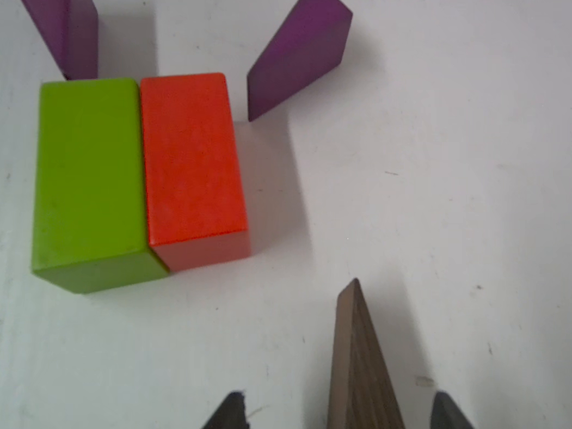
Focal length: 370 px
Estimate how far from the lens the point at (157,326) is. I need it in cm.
13.4 cm
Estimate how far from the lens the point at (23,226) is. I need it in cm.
14.4 cm
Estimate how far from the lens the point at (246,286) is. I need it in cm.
14.0 cm
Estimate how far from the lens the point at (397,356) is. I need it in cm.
13.5 cm
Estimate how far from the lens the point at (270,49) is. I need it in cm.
14.5 cm
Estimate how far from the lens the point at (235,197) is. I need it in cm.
12.1 cm
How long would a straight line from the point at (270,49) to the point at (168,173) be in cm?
6.2 cm
